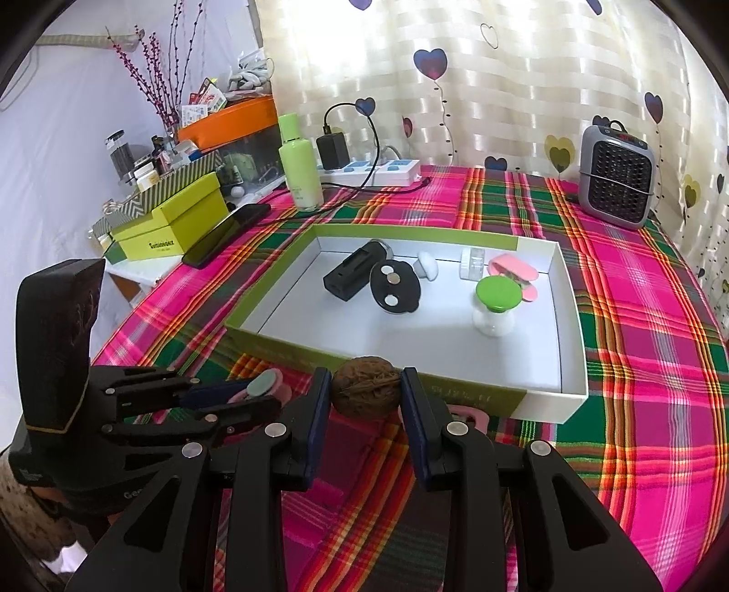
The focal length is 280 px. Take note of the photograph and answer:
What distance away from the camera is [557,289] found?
0.185 meters

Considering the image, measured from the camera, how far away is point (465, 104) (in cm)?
38.8

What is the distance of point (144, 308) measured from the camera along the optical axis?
31.4cm

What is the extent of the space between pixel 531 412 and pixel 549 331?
7.6cm

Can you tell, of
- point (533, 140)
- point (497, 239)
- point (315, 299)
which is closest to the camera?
point (497, 239)

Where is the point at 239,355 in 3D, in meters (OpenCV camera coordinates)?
(-0.102, 0.042, 0.217)

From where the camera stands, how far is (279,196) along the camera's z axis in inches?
19.94

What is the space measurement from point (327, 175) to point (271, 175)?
224mm

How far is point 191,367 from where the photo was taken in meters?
0.217

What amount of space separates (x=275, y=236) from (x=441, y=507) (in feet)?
1.176

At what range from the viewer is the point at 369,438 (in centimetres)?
15.2

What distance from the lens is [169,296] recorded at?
31.8 centimetres

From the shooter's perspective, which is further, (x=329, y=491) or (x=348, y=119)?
(x=348, y=119)

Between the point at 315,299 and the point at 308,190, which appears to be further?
the point at 308,190

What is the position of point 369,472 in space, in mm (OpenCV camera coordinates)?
(4, 93, 136)

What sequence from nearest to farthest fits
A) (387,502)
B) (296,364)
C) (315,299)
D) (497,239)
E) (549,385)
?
(387,502), (549,385), (296,364), (497,239), (315,299)

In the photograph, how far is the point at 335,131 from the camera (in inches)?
21.62

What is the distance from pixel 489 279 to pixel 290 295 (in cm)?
17.4

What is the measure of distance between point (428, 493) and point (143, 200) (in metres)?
0.521

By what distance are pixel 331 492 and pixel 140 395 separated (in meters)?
0.130

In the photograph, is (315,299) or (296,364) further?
(315,299)

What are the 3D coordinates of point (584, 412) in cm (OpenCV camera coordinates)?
(13.9, 6.7, 12.5)

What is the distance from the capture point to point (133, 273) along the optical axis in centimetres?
43.8
